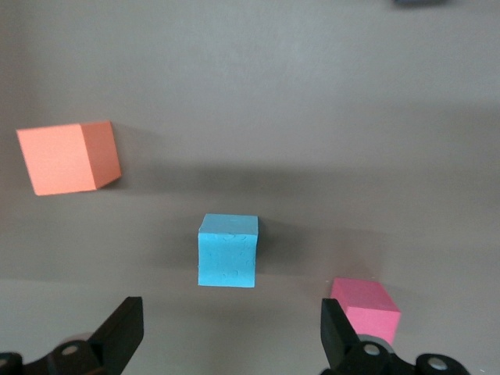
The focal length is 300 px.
how much to move the arm left or right and up or down so it lines up with the resting block @ (226,236)
1.5 cm to the left, 0.5 cm up
In the image from the wrist camera, what shift lines the gripper up on the red block @ (372,312)?
13.9 cm to the right, 8.3 cm down
Along the approach direction, how far is the red block @ (372,312) past the fingertips?
approximately 15.3 cm
How far to go forward till I'm level with the resting block @ (226,236)?
approximately 13.8 cm
